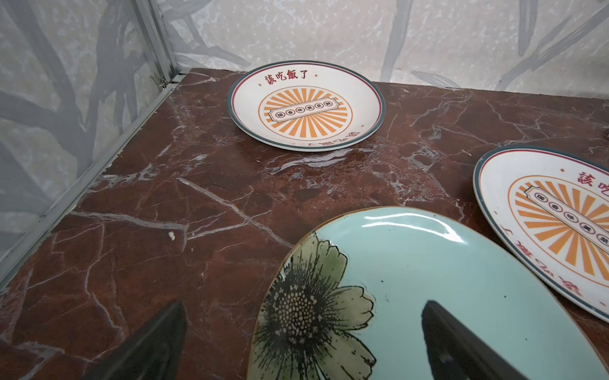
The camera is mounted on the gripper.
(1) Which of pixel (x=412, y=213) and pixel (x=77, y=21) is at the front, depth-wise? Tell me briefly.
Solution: Pixel (x=412, y=213).
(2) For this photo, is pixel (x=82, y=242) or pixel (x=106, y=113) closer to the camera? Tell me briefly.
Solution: Should be pixel (x=82, y=242).
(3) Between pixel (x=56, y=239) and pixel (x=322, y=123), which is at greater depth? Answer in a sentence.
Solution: Pixel (x=322, y=123) is the more distant one.
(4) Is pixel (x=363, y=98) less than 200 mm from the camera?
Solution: No.
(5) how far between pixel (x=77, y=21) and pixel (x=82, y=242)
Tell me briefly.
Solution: Approximately 259 mm.
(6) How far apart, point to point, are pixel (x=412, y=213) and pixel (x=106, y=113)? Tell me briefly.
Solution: 402 mm or so.
